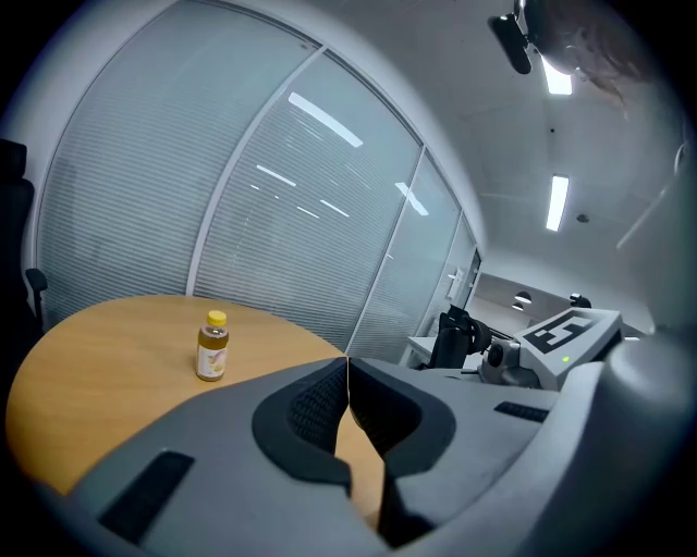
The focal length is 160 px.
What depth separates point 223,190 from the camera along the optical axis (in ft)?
1.87

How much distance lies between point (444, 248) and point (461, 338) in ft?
4.49

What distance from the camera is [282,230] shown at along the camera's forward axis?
776 millimetres

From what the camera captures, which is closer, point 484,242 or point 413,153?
point 413,153

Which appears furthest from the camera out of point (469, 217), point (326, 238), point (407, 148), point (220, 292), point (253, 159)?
point (469, 217)

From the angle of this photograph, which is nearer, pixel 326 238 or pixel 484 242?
pixel 326 238

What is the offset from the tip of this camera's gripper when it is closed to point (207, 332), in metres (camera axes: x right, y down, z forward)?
(-0.304, 0.057, 0.170)

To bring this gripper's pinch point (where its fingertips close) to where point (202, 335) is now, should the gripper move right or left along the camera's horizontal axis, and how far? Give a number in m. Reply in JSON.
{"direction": "left", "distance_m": 0.315}

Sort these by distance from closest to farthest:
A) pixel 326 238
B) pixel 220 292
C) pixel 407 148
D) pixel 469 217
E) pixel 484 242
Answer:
pixel 220 292 → pixel 326 238 → pixel 407 148 → pixel 469 217 → pixel 484 242

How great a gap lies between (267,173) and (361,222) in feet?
1.99

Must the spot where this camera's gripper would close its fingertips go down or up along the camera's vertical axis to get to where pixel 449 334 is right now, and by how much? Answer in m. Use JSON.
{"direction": "down", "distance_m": 0.183}

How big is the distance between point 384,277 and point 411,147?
1.10 meters

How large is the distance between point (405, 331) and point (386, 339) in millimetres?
327

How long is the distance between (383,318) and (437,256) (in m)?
0.95

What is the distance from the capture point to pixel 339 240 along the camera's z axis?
0.97m

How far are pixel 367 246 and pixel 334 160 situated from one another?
57.4 cm

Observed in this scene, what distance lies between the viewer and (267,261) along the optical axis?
78.0 centimetres

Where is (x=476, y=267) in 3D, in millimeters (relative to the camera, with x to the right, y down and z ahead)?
(2785, -288, 3011)

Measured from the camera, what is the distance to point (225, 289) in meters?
0.70

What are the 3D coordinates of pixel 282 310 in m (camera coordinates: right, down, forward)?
(-0.368, 0.173, 0.898)

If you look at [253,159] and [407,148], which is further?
[407,148]

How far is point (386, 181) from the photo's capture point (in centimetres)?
102.8

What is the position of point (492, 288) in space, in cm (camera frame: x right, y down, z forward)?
(374.9, 21.7, 342.7)

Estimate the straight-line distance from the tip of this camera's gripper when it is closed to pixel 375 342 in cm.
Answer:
150.2

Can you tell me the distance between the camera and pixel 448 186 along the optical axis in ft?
4.88

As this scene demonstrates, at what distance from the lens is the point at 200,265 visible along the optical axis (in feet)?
1.98

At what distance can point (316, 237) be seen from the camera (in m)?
0.89
